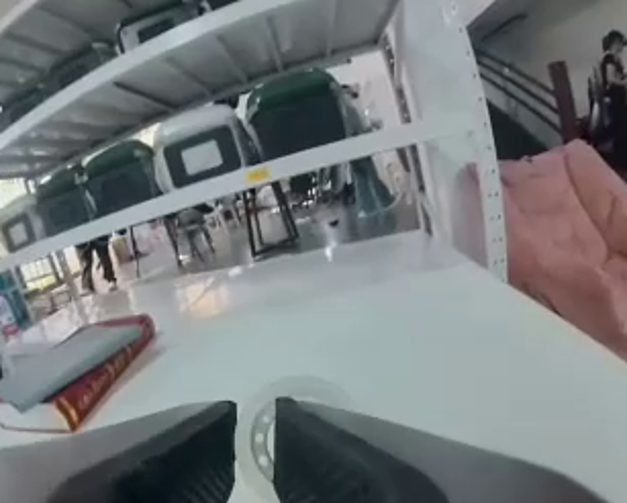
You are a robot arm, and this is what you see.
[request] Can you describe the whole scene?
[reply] The camera looks out over a glossy white surface, with two dark gripper fingers at the bottom beside a pale ring. Books lie on the left, and a metal shelving unit holding a row of bins or cases stands behind. Farther back is an indoor space with people in the background.
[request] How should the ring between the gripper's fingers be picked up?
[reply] Grip it gently by its rim.
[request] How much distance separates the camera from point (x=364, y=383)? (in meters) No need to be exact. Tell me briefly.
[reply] Estimated at 0.34 m.
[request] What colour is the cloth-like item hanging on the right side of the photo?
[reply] It is a dusty pink colour.
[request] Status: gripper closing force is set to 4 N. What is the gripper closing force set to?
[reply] The gripper closing force is set to 4 N.
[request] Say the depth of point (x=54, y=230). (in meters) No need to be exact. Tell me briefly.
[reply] It's 1.03 m away.
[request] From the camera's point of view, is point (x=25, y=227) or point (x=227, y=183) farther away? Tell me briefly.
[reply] Point (x=25, y=227) is deeper.
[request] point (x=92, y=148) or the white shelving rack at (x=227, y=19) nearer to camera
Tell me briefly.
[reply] The white shelving rack at (x=227, y=19), I think.
